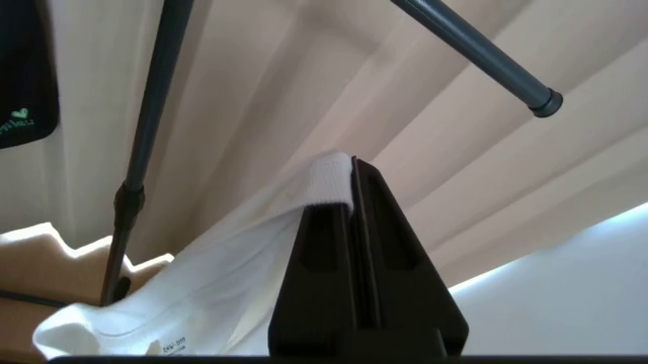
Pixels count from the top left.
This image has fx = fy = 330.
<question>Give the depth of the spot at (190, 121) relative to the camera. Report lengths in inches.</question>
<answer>approximately 26.5 in</answer>
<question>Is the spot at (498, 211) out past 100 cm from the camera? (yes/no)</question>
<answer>no</answer>
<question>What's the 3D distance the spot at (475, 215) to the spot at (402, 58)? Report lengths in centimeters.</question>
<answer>approximately 50.4 cm</answer>
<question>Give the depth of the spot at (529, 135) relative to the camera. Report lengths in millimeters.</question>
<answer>approximately 652 mm</answer>
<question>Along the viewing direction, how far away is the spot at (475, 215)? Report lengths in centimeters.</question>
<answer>approximately 86.3 cm</answer>
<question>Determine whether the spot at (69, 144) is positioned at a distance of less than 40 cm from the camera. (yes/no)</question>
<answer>no</answer>
